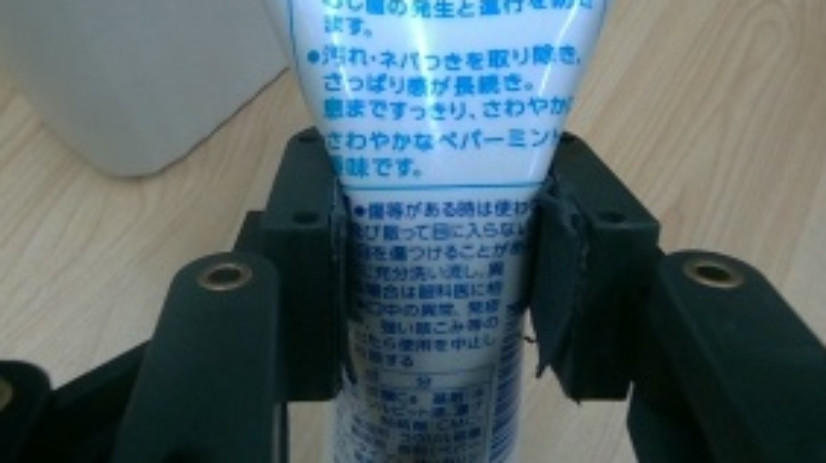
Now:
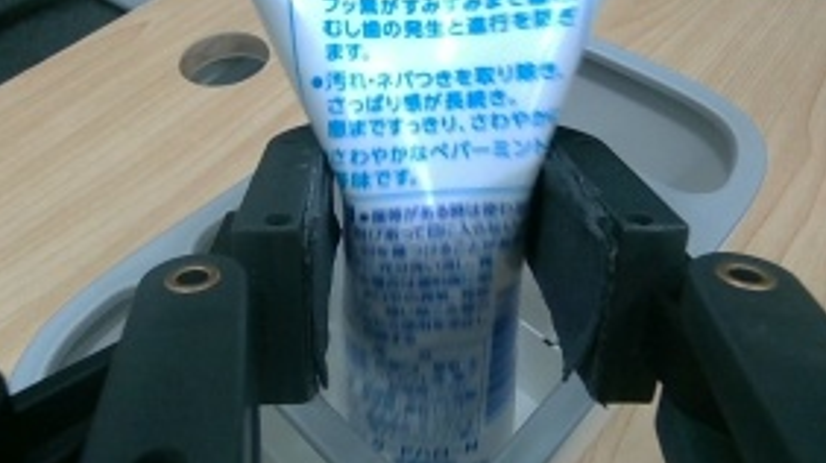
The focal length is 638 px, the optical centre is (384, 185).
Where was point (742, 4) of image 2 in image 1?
out of view
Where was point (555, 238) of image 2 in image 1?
on the gripper
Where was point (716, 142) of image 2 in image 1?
out of view
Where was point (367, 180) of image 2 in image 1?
moved
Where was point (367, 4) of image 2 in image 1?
moved
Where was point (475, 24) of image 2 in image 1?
moved
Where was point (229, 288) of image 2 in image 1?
on the gripper
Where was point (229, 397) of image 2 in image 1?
on the gripper
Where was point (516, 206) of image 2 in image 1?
moved
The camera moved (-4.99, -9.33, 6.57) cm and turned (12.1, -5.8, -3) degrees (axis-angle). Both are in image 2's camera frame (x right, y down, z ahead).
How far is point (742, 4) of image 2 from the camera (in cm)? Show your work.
Match in image 1: out of view, so can't triangulate
Estimated depth ≈ 36.7 cm
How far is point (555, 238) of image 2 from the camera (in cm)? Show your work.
Match in image 1: it moves with the camera, so can't triangulate
Estimated depth ≈ 9.4 cm
